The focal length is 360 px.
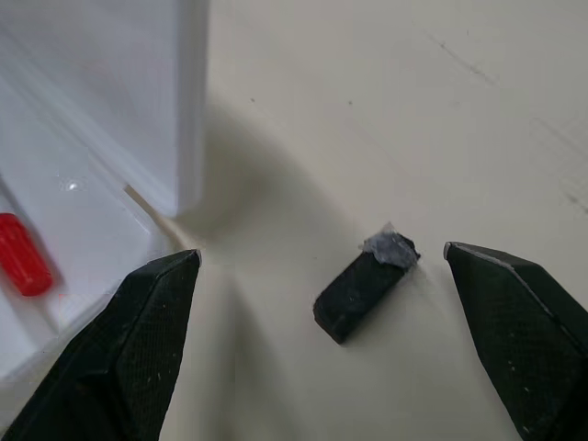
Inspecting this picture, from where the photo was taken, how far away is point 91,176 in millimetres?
143

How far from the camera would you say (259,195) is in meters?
0.142

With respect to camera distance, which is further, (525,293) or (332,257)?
(332,257)

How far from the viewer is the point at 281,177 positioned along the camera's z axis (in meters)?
0.147

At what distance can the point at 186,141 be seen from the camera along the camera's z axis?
0.095 metres

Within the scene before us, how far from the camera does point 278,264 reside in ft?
0.420

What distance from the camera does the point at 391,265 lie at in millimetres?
111

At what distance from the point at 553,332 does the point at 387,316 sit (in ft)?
0.196

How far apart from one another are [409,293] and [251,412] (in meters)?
0.063

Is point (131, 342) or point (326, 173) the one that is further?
point (326, 173)

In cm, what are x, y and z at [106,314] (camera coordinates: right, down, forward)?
(-3.3, 1.7, 6.5)

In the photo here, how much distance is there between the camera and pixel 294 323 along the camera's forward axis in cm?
11.8

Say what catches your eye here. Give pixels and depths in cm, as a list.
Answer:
- small dark grey block [363,284]: 10.9 cm

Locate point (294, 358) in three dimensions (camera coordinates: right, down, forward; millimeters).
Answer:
(2, 43, 113)

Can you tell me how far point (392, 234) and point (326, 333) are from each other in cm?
3.8

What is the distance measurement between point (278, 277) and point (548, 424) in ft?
0.269

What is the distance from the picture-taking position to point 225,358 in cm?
11.2
